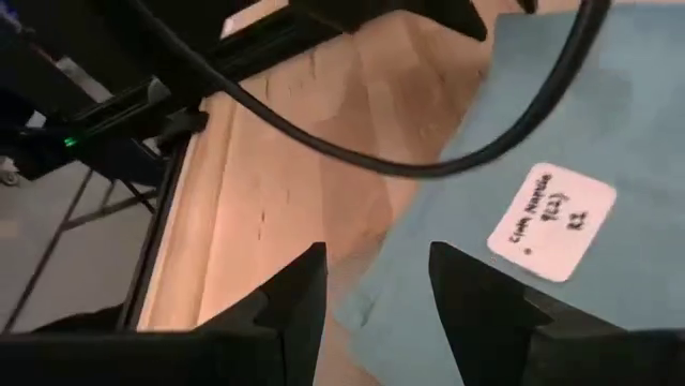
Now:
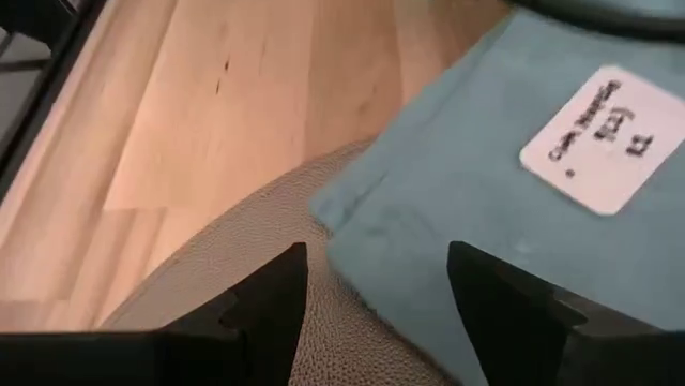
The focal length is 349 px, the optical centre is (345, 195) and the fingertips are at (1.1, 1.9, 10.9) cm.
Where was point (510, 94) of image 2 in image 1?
[471, 194]
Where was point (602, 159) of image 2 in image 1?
[550, 236]
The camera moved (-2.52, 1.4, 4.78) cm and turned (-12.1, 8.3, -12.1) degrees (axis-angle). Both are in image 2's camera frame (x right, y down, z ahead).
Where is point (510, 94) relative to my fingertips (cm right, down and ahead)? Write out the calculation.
In image 1: (471, 194)
Lens distortion: small
Corrected for the turn = (471, 194) rotated by (12.1, -8.3, 12.1) degrees = (423, 142)
Disparity in x = 423 - 510 = -87 px
Pixels from centre = 423 - 345 = 78 px
Depth = (focal length * move right - pixels from centre * move ahead) / disparity = (349 * (-2.52) - 78 * 4.78) / (-87) = (-879.48 - 372.84) / (-87) = -1252.32 / (-87) = 14.4 cm
Right of the camera = (x - centre x) * depth / focal length = (510 - 345) * 14.4 / 349 = 6.8 cm
Down from the camera = (y - centre y) * depth / focal length = (94 - 195) * 14.4 / 349 = -4.2 cm
Offset = (right, down, depth) - fingertips = (6.8, -4.2, 14.4) - (1.1, 1.9, 10.9) = (5.7, -6.1, 3.5) cm
If I closed now, would that point be between the fingertips? no
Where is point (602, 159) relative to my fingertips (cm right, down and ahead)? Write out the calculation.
In image 1: (550, 236)
Lens distortion: small
Corrected for the turn = (550, 236) rotated by (12.1, -8.3, 12.1) degrees = (481, 196)
Disparity in x = 481 - 602 = -121 px
Pixels from centre = 481 - 345 = 136 px
Depth = (focal length * move right - pixels from centre * move ahead) / disparity = (349 * (-2.52) - 136 * 4.78) / (-121) = (-879.48 - 650.08) / (-121) = -1529.56 / (-121) = 12.6 cm
Right of the camera = (x - centre x) * depth / focal length = (602 - 345) * 12.6 / 349 = 9.3 cm
Down from the camera = (y - centre y) * depth / focal length = (159 - 195) * 12.6 / 349 = -1.3 cm
Offset = (right, down, depth) - fingertips = (9.3, -1.3, 12.6) - (1.1, 1.9, 10.9) = (8.2, -3.2, 1.7) cm
If I closed now, would that point be between the fingertips? no
